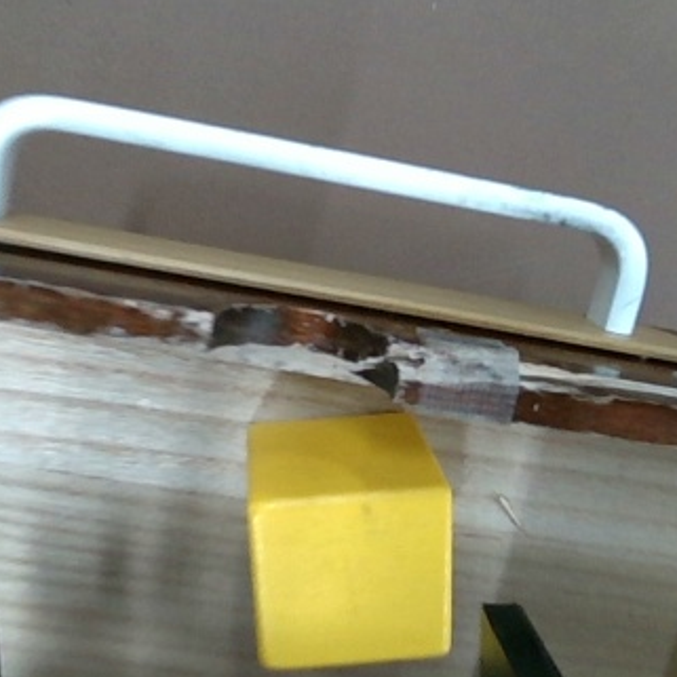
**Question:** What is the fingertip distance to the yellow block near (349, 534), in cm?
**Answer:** That's about 3.5 cm.

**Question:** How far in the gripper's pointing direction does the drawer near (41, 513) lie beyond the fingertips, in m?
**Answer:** Roughly 0.082 m.

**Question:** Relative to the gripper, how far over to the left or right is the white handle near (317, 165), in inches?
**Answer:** Something like 0.6 in right.

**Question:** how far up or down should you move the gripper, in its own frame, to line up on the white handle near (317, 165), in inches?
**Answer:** Go 3.7 in up.

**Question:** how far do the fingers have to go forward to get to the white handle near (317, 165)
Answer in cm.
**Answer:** 3.6 cm ahead.

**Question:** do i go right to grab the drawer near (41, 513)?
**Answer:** No

